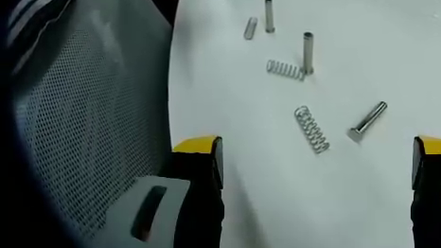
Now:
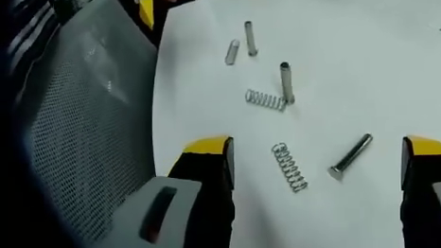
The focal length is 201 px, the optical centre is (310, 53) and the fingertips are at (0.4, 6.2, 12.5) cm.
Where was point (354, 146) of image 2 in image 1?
[371, 111]
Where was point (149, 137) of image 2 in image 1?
[165, 108]
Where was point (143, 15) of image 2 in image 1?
out of view
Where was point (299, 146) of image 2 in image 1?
[319, 110]
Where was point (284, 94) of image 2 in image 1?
[304, 64]
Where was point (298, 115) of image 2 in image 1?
[317, 84]
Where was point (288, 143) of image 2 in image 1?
[309, 107]
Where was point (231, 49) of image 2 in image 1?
[249, 26]
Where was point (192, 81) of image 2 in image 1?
[210, 55]
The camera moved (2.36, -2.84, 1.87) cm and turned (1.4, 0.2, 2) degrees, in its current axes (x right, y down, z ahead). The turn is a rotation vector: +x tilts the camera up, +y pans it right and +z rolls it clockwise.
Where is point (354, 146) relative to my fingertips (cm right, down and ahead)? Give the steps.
Same point in image 1: (371, 111)
Lens distortion: too large to triangulate
Depth ≈ 19.1 cm
Right of the camera ≈ 4.6 cm
Down from the camera ≈ 9.8 cm
From the fingertips = (right, down, depth) − fingertips = (4.6, 9.8, 19.1) − (0.4, 6.2, 12.5) = (4.2, 3.6, 6.6) cm
Would the fingertips close on that exact spot? no
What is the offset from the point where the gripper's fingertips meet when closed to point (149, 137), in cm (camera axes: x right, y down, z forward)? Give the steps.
Same point in image 1: (165, 108)
Lens distortion: too large to triangulate
Depth ≈ 19.8 cm
Right of the camera ≈ -23.1 cm
Down from the camera ≈ 12.1 cm
From the fingertips = (right, down, depth) − fingertips = (-23.1, 12.1, 19.8) − (0.4, 6.2, 12.5) = (-23.5, 5.9, 7.3) cm
Would the fingertips close on that exact spot? no
